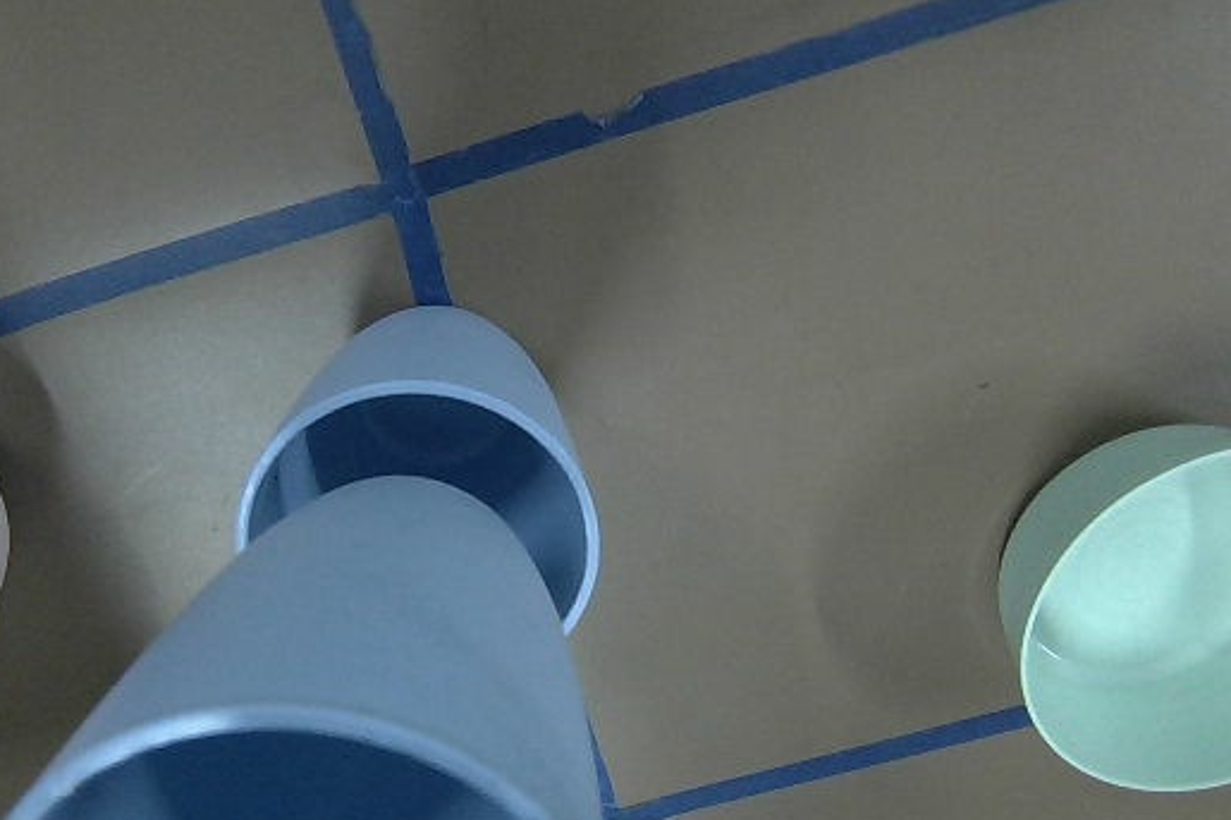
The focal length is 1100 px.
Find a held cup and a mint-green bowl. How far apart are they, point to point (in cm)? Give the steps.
Held cup: at (316, 799), depth ≈ 21.1 cm
Mint-green bowl: at (1153, 634), depth ≈ 37.6 cm
Offset across the image ≈ 25.5 cm
Depth offset = 37.6 - 21.1 = 16.5 cm
Straight-line distance = √(offset across the image² + depth offset²) = √(25.5² + 16.5²) = 30.4 cm
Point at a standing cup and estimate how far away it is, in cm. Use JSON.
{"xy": [436, 455], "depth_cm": 32.9}
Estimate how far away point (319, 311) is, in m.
0.323
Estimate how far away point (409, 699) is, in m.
0.136
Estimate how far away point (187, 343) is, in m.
0.325
